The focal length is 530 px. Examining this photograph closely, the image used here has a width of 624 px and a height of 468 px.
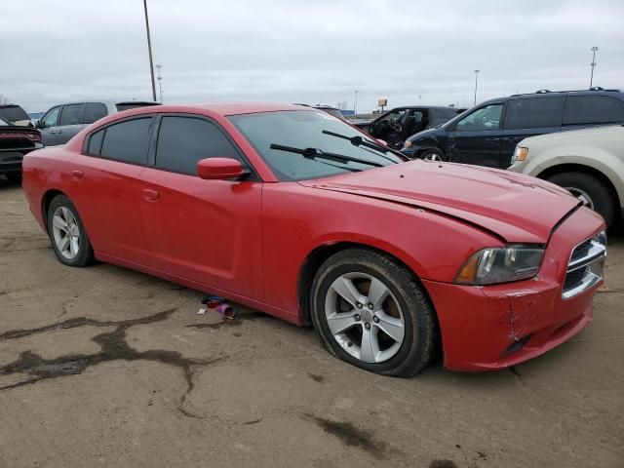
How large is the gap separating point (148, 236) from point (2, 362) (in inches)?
50.2

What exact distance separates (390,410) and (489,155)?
6475 millimetres

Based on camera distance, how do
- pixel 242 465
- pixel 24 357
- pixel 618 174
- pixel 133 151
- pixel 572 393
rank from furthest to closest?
pixel 618 174 → pixel 133 151 → pixel 24 357 → pixel 572 393 → pixel 242 465

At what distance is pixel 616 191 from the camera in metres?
5.38

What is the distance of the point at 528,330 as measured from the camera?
256 centimetres

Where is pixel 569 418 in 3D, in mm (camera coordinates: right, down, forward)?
(1202, 861, 2490)

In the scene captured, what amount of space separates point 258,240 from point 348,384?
1013 millimetres

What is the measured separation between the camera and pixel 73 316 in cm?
384

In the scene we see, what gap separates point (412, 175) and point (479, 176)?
456 millimetres

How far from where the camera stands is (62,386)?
9.42 feet

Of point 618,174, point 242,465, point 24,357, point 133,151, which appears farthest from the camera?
point 618,174

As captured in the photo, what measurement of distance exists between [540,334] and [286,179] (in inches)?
65.3

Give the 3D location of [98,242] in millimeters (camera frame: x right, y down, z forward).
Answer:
(-1821, 71, 4566)

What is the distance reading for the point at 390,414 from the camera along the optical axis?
8.36 feet

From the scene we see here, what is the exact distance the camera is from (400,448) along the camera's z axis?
230 cm

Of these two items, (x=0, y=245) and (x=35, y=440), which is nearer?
(x=35, y=440)

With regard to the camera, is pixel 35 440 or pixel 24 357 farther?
pixel 24 357

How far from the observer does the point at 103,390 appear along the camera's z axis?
9.25 feet

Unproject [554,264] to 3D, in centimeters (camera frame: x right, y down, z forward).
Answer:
(119, 15, 262)

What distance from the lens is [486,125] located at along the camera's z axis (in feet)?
27.5

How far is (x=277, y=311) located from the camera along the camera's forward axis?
334 cm

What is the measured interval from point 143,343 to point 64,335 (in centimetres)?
58

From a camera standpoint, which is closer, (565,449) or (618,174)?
(565,449)
